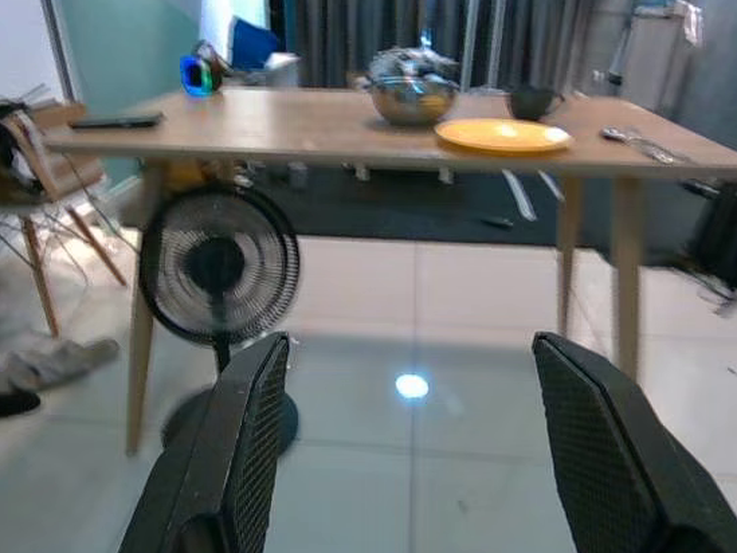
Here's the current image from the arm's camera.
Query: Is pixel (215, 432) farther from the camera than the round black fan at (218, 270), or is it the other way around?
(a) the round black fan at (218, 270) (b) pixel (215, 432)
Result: (a) the round black fan at (218, 270)
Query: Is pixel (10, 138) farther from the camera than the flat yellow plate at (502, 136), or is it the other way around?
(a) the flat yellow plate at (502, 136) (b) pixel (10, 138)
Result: (b) pixel (10, 138)
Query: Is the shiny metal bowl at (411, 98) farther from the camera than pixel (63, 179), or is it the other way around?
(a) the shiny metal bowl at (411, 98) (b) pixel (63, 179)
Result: (b) pixel (63, 179)
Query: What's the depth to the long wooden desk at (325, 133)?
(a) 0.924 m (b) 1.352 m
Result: (a) 0.924 m
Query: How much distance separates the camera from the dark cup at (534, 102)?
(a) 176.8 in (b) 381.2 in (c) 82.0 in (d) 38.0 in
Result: (d) 38.0 in
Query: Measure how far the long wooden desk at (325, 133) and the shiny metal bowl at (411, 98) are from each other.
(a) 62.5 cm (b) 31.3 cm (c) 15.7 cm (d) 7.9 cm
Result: (c) 15.7 cm
